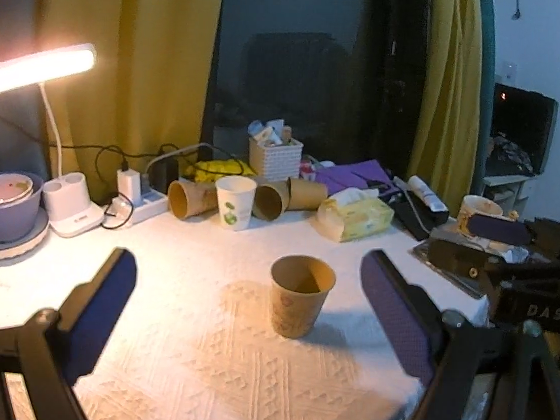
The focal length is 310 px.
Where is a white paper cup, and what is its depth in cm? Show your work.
Location: (235, 191)
Opposite edges: (236, 176), (236, 230)
Size in the image = 230 - 176 = 54 px
Real size ≈ 9.8 cm
Distance = focal length · real size / size in the image = 310 · 9.8 / 54 = 56.3 cm
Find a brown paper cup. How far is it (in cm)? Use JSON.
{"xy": [303, 280], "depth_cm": 35.5}
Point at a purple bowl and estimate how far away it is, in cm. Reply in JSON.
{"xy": [1, 223], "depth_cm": 35.7}
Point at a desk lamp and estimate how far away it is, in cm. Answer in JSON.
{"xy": [72, 212], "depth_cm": 50.0}
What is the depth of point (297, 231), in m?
0.561
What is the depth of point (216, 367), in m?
0.279
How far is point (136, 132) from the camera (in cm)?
57.1
